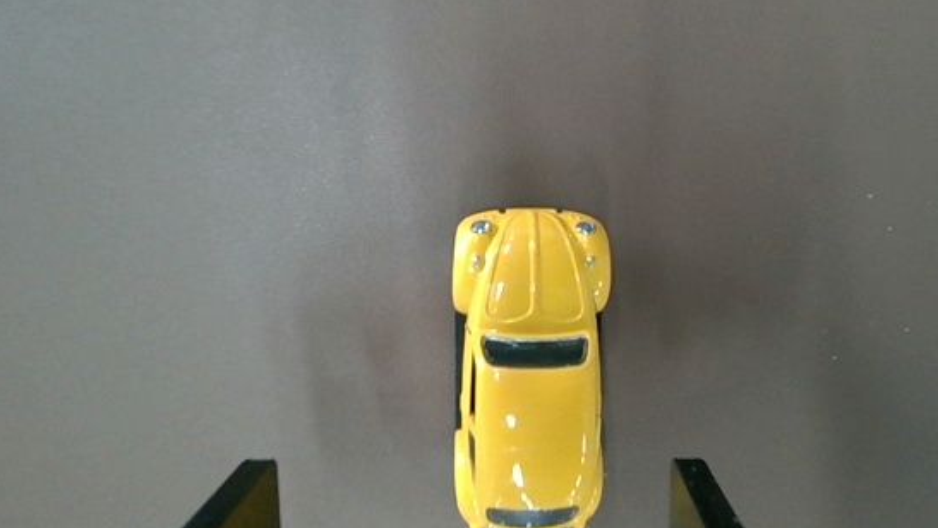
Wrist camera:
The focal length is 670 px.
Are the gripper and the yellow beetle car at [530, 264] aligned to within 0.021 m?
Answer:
no
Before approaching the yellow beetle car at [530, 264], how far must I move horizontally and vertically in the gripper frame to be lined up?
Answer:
right 0.014 m / up 0.047 m
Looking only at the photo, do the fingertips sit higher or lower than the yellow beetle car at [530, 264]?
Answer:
lower
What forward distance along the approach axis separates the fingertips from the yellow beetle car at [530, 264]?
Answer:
about 0.030 m
